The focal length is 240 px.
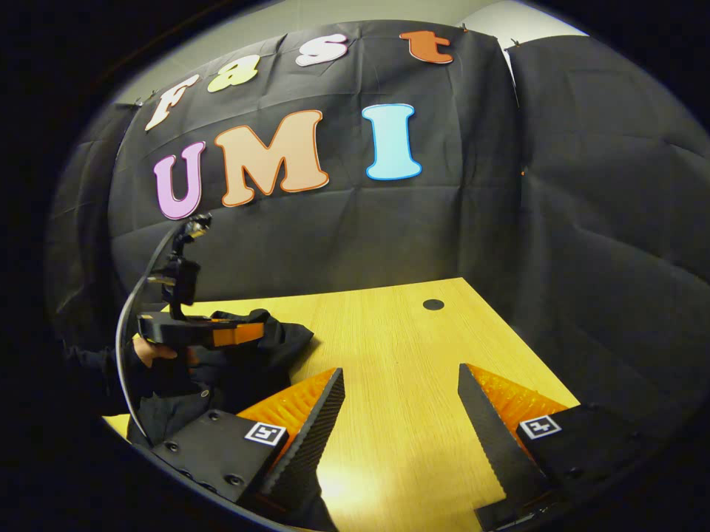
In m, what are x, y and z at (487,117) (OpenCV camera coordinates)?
(0.414, -0.598, 0.596)

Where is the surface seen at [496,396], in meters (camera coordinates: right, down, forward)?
(0.066, 0.070, 0.086)

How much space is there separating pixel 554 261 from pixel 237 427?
3.028 ft

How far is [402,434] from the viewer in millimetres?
253

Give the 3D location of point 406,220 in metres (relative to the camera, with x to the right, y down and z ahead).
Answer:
(0.154, -0.161, 0.724)

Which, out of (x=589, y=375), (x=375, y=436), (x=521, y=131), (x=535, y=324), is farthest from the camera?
(x=535, y=324)

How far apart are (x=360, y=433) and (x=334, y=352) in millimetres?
220

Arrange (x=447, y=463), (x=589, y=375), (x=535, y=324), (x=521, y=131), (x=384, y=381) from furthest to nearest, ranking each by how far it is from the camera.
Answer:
(x=535, y=324), (x=521, y=131), (x=589, y=375), (x=384, y=381), (x=447, y=463)

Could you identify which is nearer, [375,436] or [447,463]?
[447,463]

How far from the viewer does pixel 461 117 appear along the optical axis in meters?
0.605

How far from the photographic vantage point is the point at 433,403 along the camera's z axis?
0.995 feet

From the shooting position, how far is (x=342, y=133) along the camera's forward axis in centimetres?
64.8

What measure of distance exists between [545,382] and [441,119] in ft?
2.753

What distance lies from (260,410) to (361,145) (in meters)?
0.756

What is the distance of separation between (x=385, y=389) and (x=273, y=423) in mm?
326

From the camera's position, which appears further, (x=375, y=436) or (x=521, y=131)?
(x=521, y=131)

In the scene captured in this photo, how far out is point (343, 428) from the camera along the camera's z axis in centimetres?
28.0

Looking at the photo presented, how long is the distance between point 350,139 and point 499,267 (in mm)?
714

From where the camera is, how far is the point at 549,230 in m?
0.627

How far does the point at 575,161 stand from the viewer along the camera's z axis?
17.39 inches

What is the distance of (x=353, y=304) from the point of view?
2.178 ft

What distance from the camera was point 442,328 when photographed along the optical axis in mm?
497

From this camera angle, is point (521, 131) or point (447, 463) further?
point (521, 131)
